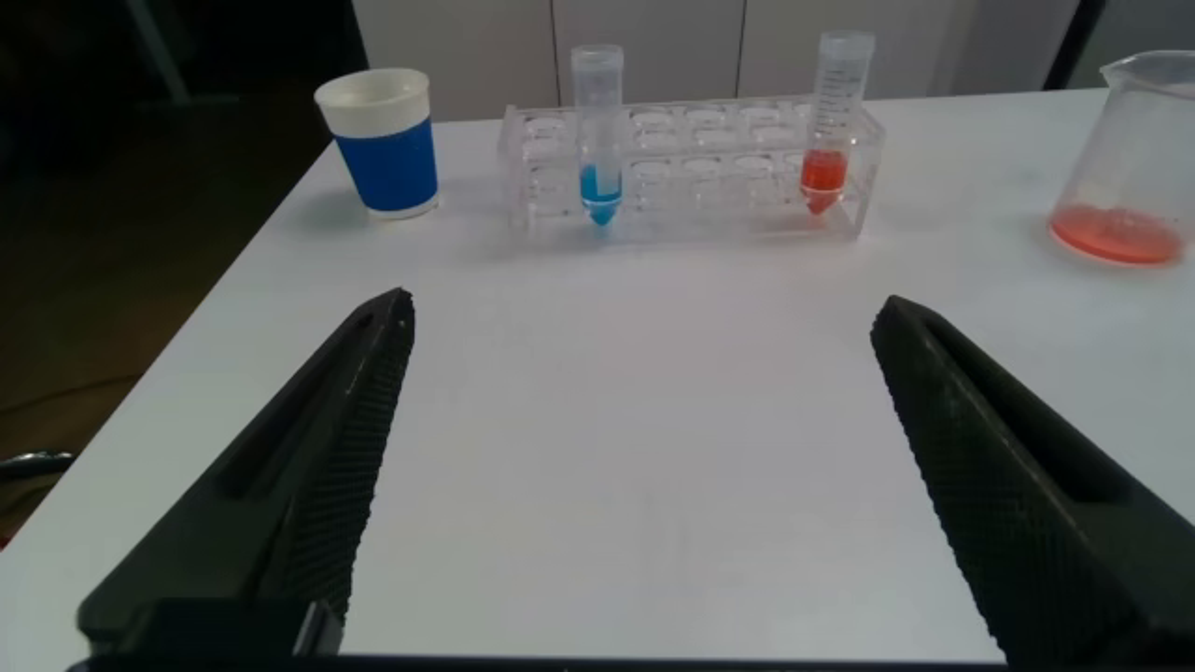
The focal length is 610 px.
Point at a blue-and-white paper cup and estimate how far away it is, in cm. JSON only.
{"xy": [376, 105], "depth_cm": 39.5}
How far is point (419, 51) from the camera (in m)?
1.152
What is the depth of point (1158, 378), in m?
0.298
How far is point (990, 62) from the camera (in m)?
1.196
